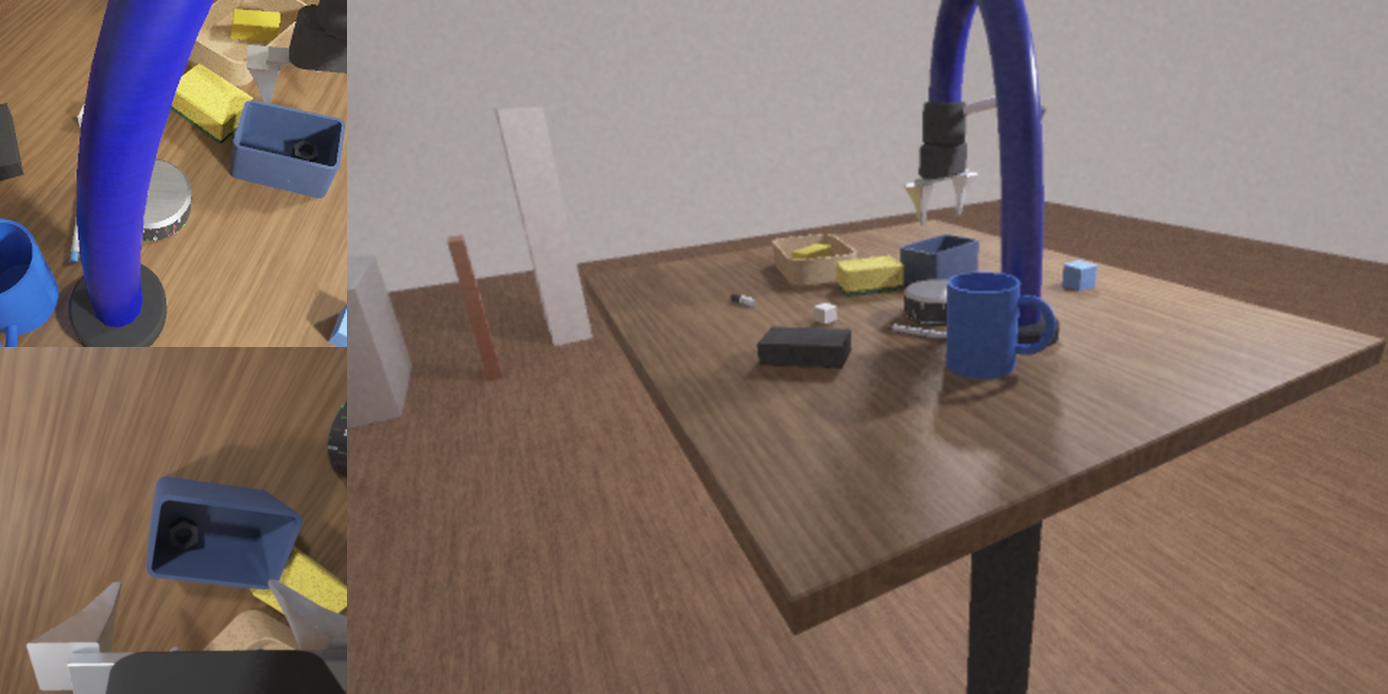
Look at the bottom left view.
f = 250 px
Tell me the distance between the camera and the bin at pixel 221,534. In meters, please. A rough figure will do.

0.25 metres.

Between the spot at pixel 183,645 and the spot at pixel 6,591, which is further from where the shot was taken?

The spot at pixel 183,645.

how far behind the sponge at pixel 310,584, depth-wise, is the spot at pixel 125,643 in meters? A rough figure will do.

0.07 metres.

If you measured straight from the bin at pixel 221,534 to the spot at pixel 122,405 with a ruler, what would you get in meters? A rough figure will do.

0.15 metres.

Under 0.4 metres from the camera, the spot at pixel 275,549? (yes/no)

Yes.

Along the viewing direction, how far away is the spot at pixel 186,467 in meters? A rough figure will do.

0.22 metres.

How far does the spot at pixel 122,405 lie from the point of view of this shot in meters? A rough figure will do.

0.20 metres.

